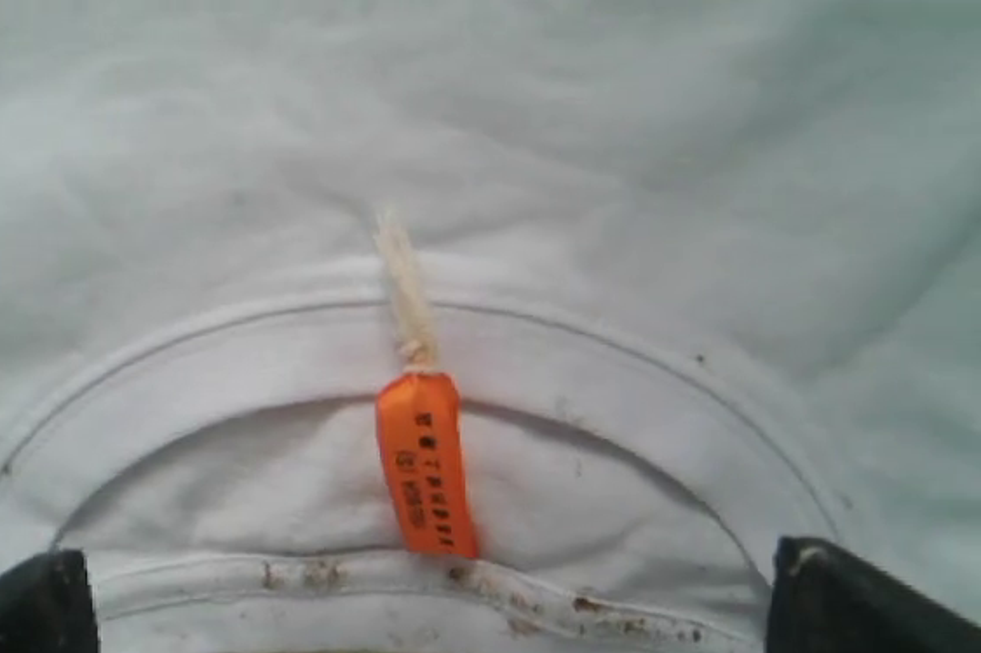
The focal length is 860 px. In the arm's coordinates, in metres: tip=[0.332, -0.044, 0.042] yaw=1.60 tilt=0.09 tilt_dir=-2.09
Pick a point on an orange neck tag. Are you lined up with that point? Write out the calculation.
Orange neck tag: at (417, 404)
Going straight down, the gripper lands at: (446, 490)
Error right in the picture: about -0.005 m
Error up in the picture: about 0.019 m
Picture right, in the arm's axes = (cos(yaw), sin(yaw)) = (cos(1.60), sin(1.60)) = (-0.029, 1.000)
Picture up, in the arm's axes = (-sin(yaw), cos(yaw)) = (-1.000, -0.029)
Move = error right * picture right + error up * picture up = -0.005 * (-0.029, 1.000) + 0.019 * (-1.000, -0.029) = (-0.019, -0.006) m
Target = tip + move = (0.332, -0.044) + (-0.019, -0.006) = (0.313, -0.050) m
Distance to move = sqrt((-0.019)^2 + (-0.006)^2) = 0.01992 m
Lined up (within 0.02 m)? 0.01992 < 0.02, so yes
